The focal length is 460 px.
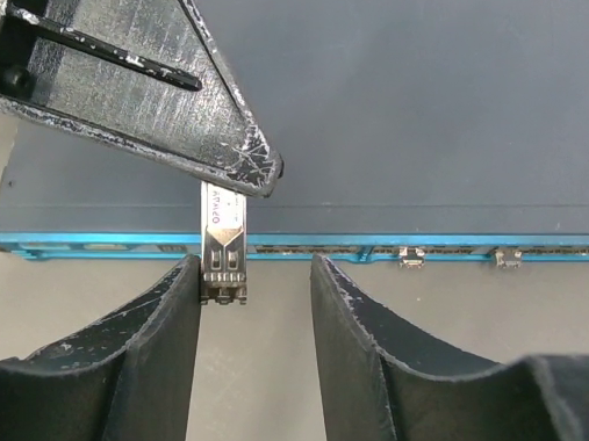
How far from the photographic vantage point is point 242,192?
5.25 inches

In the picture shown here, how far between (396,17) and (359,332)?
263mm

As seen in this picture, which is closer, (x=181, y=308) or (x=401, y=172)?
(x=181, y=308)

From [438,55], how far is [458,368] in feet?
0.841

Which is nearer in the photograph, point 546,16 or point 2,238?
point 2,238

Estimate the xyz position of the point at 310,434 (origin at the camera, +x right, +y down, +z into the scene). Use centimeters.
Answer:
(0.8, 11.4, 24.7)

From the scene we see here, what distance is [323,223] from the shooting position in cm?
24.4

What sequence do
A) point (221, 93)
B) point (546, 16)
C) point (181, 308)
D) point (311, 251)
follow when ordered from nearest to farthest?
point (181, 308) < point (221, 93) < point (311, 251) < point (546, 16)

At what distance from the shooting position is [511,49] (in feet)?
0.928

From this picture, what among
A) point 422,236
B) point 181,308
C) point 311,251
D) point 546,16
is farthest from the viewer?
point 546,16

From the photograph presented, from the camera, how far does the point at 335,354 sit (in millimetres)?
96

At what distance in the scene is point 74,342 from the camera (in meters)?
0.078

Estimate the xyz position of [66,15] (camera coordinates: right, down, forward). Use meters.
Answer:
(-0.061, -0.055, 0.115)

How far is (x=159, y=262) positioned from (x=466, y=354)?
0.760 ft

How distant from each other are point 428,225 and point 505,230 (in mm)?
40

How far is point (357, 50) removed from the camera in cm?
28.5

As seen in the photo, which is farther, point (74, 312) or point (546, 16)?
point (546, 16)

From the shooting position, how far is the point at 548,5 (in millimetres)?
295

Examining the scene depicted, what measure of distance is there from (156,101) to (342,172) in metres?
0.147

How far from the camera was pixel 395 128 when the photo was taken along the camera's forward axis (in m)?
0.264

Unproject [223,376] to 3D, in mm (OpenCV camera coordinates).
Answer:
(-40, 88, 257)

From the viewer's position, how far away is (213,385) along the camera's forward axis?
10.07 inches

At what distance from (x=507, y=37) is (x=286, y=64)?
139mm
